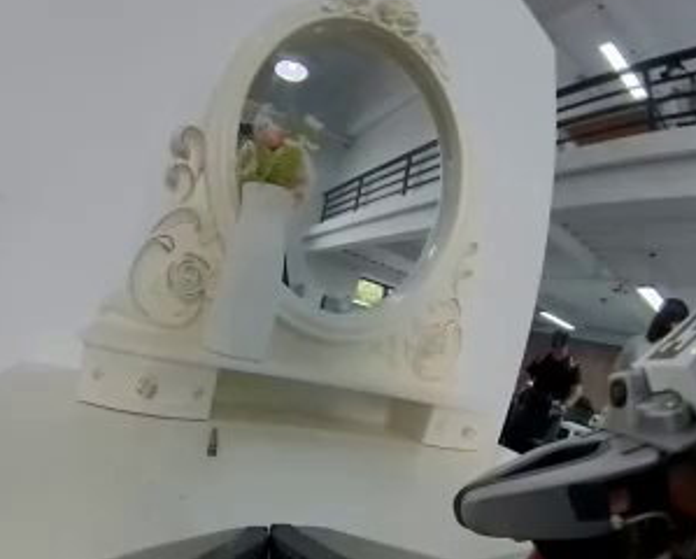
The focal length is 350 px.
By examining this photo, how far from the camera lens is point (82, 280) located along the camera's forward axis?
0.44 metres

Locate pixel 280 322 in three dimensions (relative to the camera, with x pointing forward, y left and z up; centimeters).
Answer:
(57.1, 11.0, -6.9)

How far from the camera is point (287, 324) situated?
57.7 centimetres

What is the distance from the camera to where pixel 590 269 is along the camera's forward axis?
3.74 metres

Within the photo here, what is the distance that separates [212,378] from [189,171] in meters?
0.32

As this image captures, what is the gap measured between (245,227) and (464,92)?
0.65 m

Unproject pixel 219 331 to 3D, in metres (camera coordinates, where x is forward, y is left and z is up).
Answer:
(0.436, 0.166, -0.065)

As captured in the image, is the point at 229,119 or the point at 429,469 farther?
the point at 229,119

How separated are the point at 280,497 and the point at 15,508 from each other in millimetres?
221

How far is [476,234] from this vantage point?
2.631 ft

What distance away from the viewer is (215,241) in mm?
516

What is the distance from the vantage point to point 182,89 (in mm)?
533

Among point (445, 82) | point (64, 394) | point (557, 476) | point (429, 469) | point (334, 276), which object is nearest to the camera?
point (557, 476)

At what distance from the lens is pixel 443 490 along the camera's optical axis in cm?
40.9

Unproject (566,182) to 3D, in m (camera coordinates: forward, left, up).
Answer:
(2.974, -1.883, 0.882)

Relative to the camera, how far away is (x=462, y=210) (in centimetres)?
77.7

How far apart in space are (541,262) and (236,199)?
0.89m

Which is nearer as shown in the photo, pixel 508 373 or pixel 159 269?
pixel 159 269

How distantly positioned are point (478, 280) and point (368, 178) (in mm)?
340

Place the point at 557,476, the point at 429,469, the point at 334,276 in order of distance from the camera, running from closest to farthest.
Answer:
the point at 557,476 < the point at 429,469 < the point at 334,276

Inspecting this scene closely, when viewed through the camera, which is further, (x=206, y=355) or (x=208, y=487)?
(x=206, y=355)

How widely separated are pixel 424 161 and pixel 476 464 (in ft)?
2.06

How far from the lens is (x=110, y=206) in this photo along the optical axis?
0.47m
